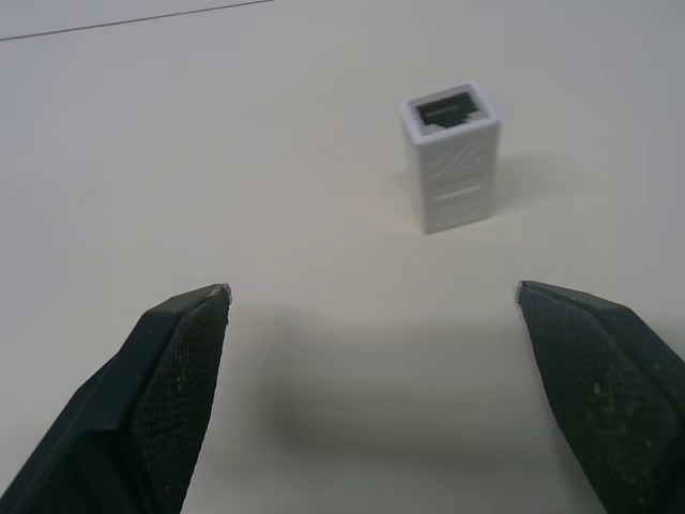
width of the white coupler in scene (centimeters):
2.0
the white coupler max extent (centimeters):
3.6
